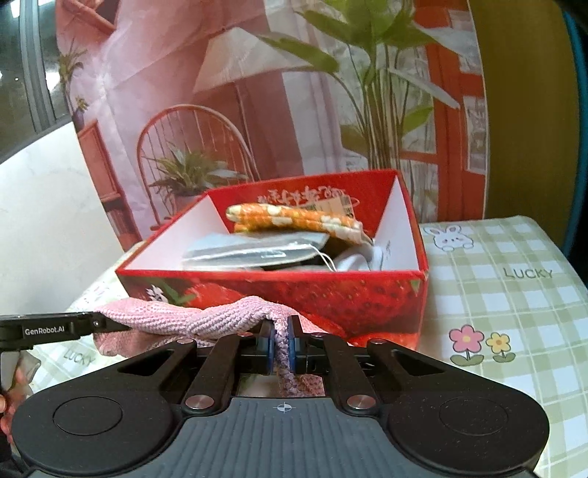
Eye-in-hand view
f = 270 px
**Question:** From the camera's point of view, is point 330,347 or point 478,264 farther away?
**Answer:** point 478,264

**Question:** How far from the camera would you say point 437,141 is, in inches? Number only.
**Answer:** 17.0

**Question:** How long would a straight line from point 387,224 to point 460,254 be, in inches? Number only.
**Answer:** 5.9

**Question:** Estimate how far from the lens point 179,268 is. Use inches. Number only.
**Answer:** 14.7

**Question:** So how much further back is point 387,224 than point 156,298, then, in inches? Number only.
**Answer:** 2.3

**Question:** What is the distance between point 478,264 and point 156,298, measured point to point, in inches? Number only.
**Answer:** 17.0

**Question:** How far is point 460,254 from me, looking through this camera, in inches? Number only.
**Answer:** 14.3

